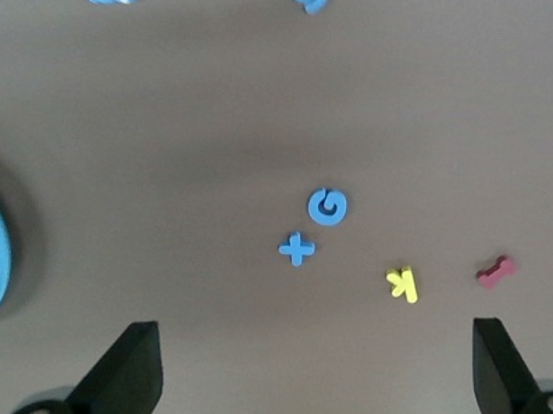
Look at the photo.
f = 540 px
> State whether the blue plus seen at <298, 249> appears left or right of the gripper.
left
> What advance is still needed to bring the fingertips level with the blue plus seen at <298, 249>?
roughly 292 millimeters
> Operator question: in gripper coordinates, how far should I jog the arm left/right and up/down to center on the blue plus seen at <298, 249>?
33 millimeters to the left, 73 millimeters down
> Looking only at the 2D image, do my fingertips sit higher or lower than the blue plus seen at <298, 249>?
lower
